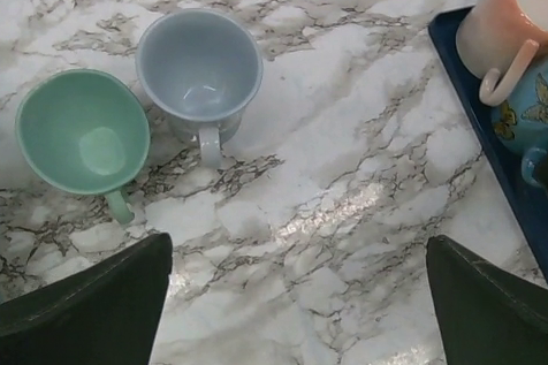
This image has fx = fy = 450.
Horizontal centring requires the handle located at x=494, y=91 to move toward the left.
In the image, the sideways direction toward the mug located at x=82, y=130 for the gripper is left.
